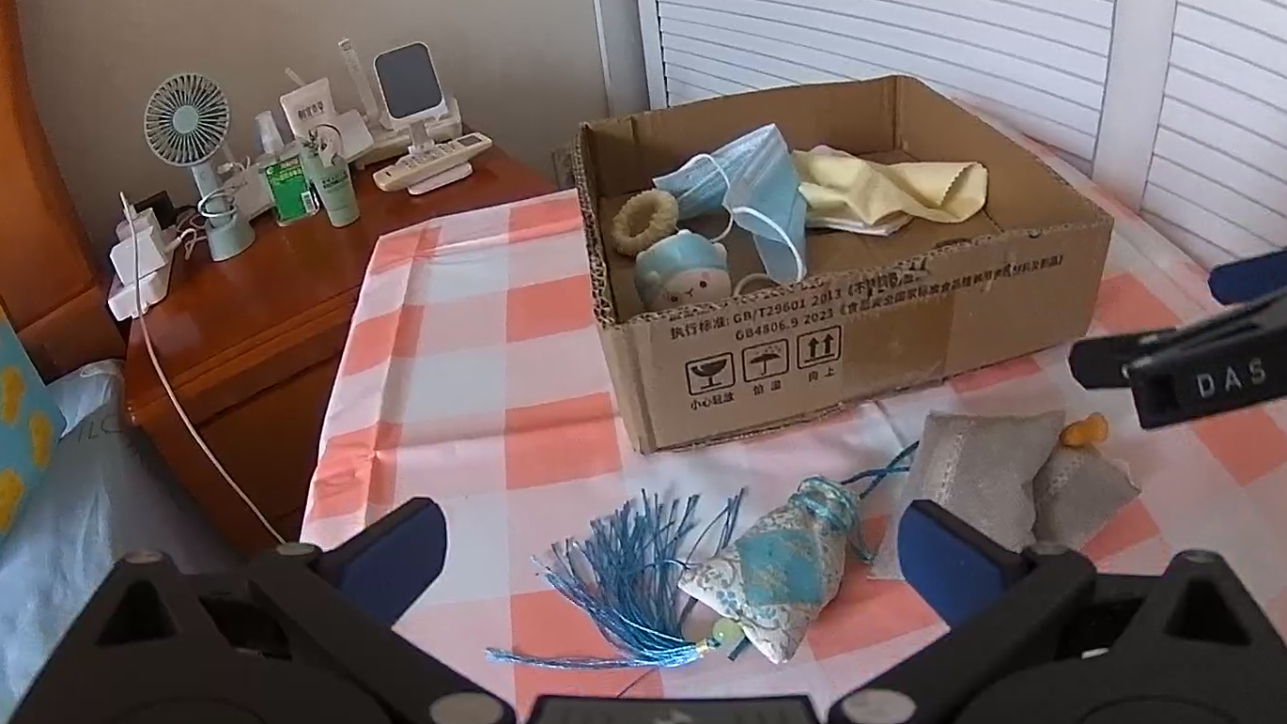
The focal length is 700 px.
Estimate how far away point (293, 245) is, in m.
0.65
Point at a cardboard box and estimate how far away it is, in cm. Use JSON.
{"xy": [922, 304], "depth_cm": 29.2}
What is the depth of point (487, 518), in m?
0.30
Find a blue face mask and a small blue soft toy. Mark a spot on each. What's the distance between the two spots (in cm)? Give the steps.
Blue face mask: at (751, 177), depth ≈ 39.2 cm
Small blue soft toy: at (682, 270), depth ≈ 33.0 cm
Difference across the image ≈ 7.3 cm
Depth difference = 39.2 − 33.0 = 6.2 cm
Total distance = √(difference across the image² + depth difference²) = √(7.3² + 6.2²) = 9.6 cm
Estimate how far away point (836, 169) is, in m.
0.42
